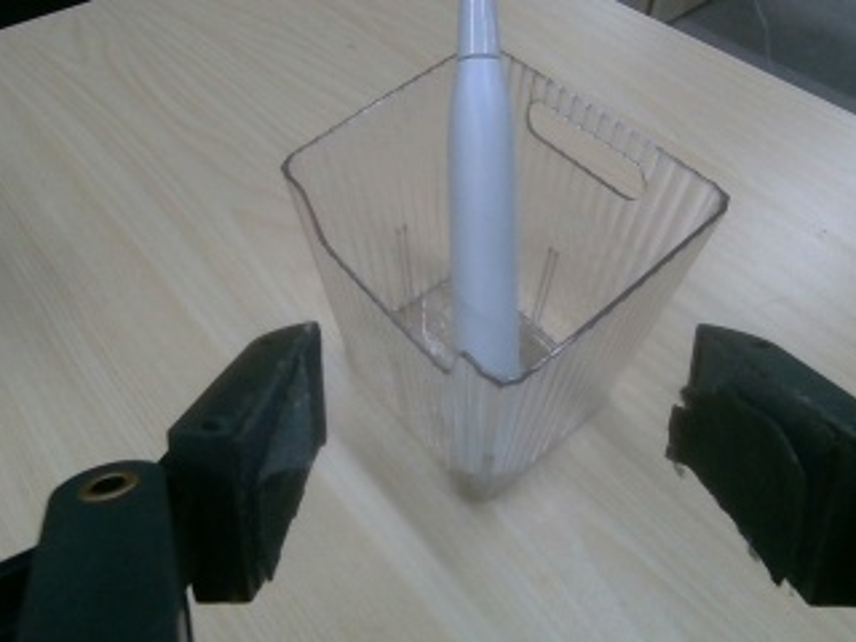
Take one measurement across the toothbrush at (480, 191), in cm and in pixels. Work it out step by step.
True size ≈ 2.2 cm
Edges: (451, 192), (515, 190)
Size in the image = √((515 − 451)² + (192 − 190)²) = 64 px
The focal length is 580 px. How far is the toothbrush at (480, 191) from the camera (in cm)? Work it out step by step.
Depth = focal length × true size / size in the image = 580 × 2.2 / 64 = 19.9 cm
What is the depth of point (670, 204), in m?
0.18
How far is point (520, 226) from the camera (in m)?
0.25
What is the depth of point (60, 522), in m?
0.06
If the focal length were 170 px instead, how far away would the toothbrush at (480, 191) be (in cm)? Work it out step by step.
Depth = focal length × true size / size in the image = 170 × 2.2 / 64 = 5.8 cm
